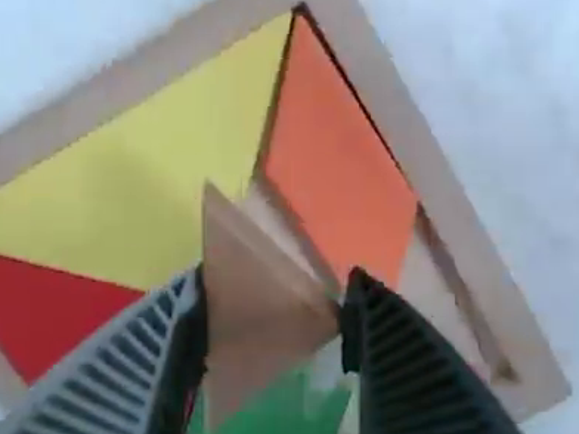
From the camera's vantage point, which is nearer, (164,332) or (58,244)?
(164,332)

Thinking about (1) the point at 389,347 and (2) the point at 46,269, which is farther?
(2) the point at 46,269

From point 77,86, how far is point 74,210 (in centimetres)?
2.8

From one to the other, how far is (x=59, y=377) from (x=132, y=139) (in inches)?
2.52

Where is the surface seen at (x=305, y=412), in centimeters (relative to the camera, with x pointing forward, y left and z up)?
(16.2, -0.4, -4.6)

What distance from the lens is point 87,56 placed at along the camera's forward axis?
0.150 meters

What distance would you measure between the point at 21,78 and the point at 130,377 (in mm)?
87

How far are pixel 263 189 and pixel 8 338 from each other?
70 millimetres

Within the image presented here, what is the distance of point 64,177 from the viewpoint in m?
0.147

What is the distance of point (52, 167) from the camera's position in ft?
0.480

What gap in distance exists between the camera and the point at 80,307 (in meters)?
0.155

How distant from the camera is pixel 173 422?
96 millimetres

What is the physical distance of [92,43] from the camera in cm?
14.9

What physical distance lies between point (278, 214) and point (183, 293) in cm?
4.2

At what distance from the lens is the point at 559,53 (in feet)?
0.496

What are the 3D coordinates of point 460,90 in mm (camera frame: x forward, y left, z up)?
(153, -39, 29)

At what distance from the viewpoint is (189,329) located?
0.111 m

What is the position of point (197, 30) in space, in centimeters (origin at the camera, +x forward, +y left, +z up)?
(13.9, 2.0, 4.0)

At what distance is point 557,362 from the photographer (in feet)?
0.530

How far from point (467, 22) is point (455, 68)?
0.034ft

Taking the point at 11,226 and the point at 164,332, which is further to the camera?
the point at 11,226
